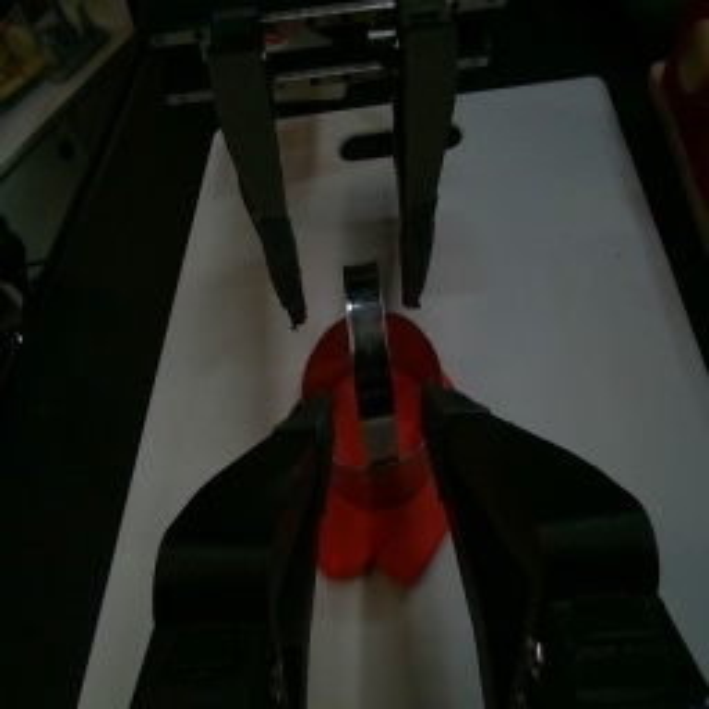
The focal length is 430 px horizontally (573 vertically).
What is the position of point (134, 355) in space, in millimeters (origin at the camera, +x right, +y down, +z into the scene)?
(-128, 1, 252)

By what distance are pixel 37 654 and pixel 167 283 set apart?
0.158 m

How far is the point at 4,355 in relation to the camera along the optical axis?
25.0 cm

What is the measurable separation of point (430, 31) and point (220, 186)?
18.9cm

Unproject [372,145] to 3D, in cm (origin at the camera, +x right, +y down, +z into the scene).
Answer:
(1.3, -11.0, 30.3)

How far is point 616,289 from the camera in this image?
0.229 m

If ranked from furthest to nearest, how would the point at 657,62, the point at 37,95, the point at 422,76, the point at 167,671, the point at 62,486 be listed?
1. the point at 37,95
2. the point at 657,62
3. the point at 62,486
4. the point at 422,76
5. the point at 167,671

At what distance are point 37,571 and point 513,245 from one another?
27.8 cm

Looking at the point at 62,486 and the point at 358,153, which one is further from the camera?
the point at 358,153

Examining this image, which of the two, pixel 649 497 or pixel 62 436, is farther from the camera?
pixel 62 436

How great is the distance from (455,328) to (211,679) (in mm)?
189

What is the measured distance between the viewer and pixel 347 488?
0.587 feet

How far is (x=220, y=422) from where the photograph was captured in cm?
22.4

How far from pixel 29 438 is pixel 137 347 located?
66 millimetres

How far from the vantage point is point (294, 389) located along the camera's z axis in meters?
0.227

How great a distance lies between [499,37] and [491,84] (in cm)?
4.7

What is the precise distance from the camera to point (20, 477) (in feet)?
0.746

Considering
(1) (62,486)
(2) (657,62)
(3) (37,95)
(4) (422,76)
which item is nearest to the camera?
(4) (422,76)

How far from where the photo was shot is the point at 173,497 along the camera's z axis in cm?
20.9

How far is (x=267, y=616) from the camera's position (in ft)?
0.231

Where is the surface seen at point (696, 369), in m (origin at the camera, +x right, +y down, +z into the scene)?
(0.163, 0.006, 0.204)

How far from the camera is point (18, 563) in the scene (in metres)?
0.207
